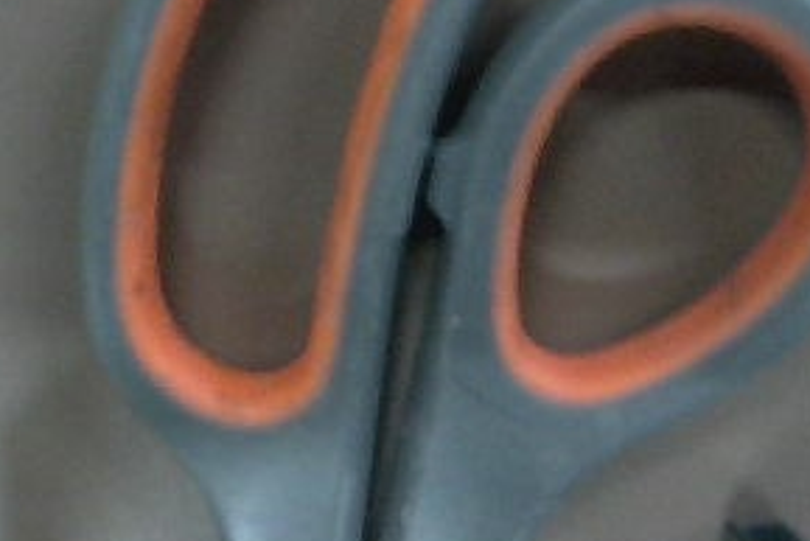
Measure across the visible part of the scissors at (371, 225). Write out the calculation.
Actual size ≈ 6.9 cm
Edges: (126, 10), (623, 446)
Apparent size = sqrt((623 - 126)^2 + (446 - 10)^2) = 661 px
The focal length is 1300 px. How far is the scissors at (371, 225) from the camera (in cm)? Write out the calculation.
Depth = focal length * actual size / apparent size = 1300 * 6.9 / 661 = 13.6 cm
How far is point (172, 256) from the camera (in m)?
0.144
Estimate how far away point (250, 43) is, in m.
0.140
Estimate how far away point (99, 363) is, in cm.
14.5
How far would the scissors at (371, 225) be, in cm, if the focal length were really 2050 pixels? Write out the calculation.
Depth = focal length * actual size / apparent size = 2050 * 6.9 / 661 = 21.4 cm
